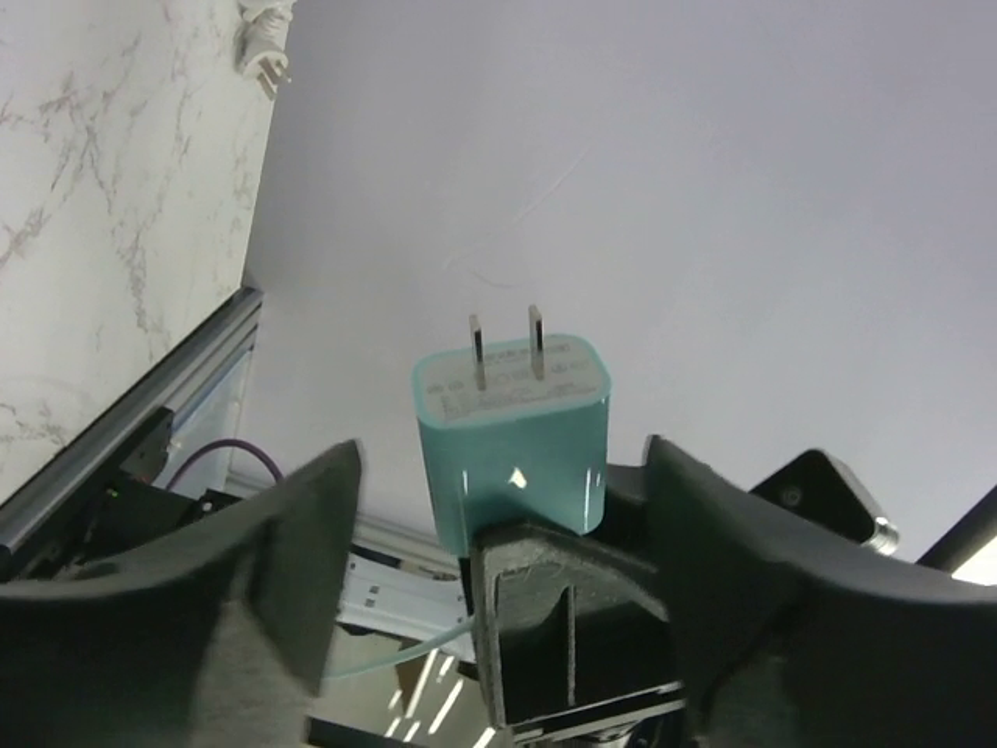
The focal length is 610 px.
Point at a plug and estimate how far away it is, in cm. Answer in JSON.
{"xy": [514, 412], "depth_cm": 12.1}
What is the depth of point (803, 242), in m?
0.618
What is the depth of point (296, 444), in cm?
79.2
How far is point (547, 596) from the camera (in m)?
0.158
